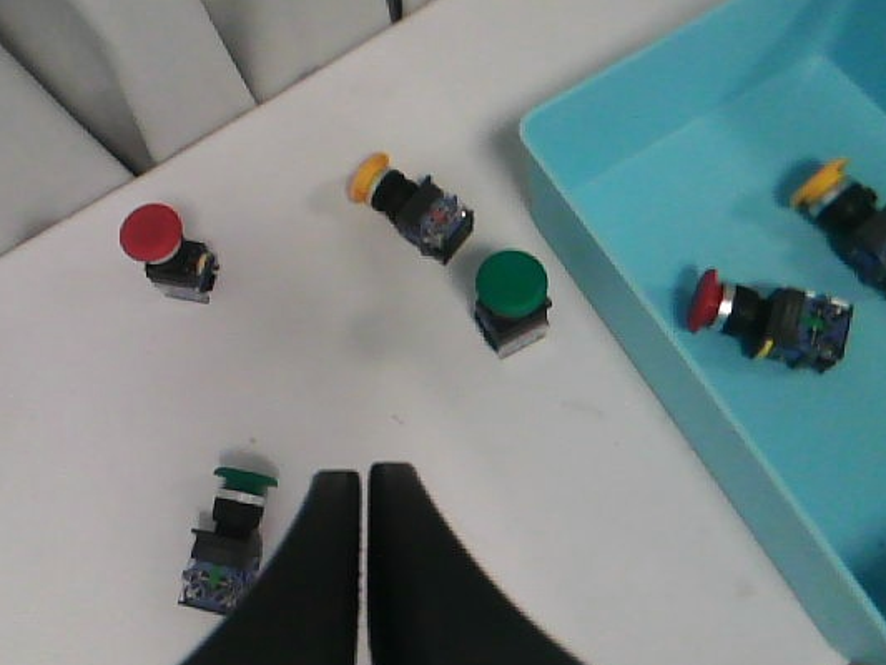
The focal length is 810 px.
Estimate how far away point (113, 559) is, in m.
0.492
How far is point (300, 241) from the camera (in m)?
0.552
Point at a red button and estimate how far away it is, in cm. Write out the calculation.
Pixel: (150, 231)
Opposite edges: (120, 232), (182, 232)
Size in pixels = 182 - 120 = 62 px
Actual size: about 3.7 cm
Distance from the camera = focal length * actual size / size in pixels = 810 * 3.7 / 62 = 48.3 cm
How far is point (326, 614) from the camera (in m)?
0.077
